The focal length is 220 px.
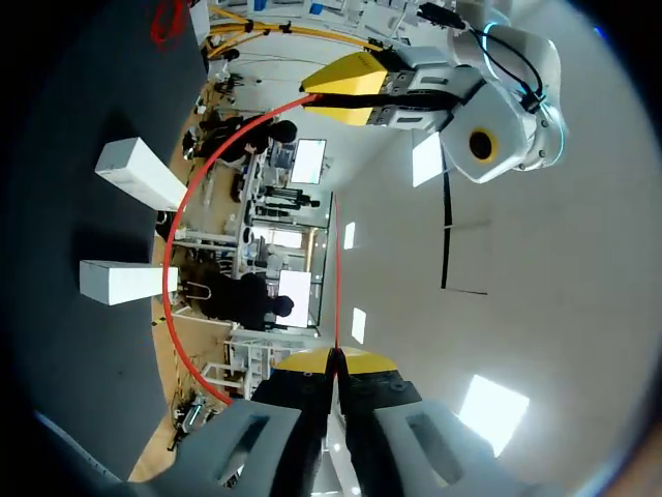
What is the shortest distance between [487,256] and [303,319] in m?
1.894

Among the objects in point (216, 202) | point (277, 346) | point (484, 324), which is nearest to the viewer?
point (484, 324)

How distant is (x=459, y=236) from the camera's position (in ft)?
5.821

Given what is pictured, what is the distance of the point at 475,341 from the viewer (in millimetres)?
1401

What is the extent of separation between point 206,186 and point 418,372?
3361mm

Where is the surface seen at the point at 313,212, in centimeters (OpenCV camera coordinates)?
(-62.4, -111.6, 590.6)

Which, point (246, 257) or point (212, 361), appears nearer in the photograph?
point (246, 257)

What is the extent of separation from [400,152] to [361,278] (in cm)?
238.2

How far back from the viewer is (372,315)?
3418 mm

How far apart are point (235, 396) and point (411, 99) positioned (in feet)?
18.150

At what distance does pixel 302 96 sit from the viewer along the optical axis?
245.9cm

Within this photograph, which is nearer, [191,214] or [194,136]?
[194,136]

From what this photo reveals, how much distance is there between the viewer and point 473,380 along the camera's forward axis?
4.165ft

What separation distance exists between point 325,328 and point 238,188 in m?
4.162

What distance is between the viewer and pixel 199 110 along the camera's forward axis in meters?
1.444

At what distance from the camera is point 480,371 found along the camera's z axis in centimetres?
125.4

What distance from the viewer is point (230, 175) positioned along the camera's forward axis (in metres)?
3.341

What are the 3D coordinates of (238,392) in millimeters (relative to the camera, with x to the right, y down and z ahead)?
(-2188, 3104, 3774)

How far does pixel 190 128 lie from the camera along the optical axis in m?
1.509

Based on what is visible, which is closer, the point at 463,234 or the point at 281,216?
the point at 463,234

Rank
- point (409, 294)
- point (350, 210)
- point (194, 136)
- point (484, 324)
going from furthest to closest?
point (350, 210)
point (409, 294)
point (194, 136)
point (484, 324)

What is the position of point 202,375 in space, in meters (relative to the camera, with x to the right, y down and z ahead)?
(-1.904, 1.725, 2.301)

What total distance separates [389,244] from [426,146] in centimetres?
152.7
